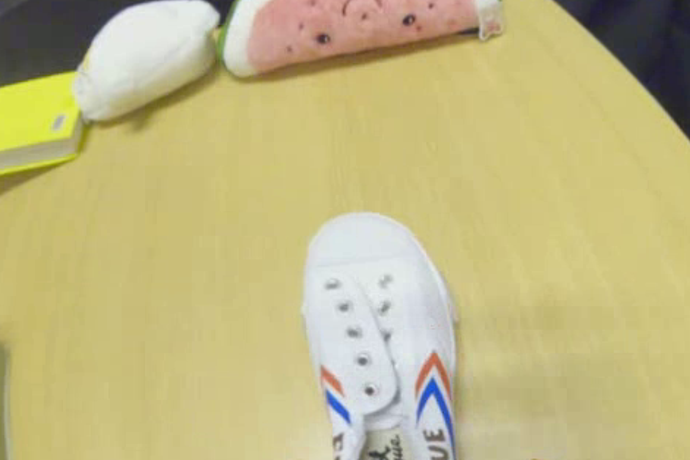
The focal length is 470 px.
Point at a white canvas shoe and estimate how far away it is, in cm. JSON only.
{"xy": [380, 309], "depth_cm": 25.1}
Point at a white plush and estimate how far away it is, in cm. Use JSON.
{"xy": [151, 49], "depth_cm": 38.2}
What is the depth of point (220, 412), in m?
0.28
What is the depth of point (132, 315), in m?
0.32
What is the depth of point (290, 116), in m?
0.42
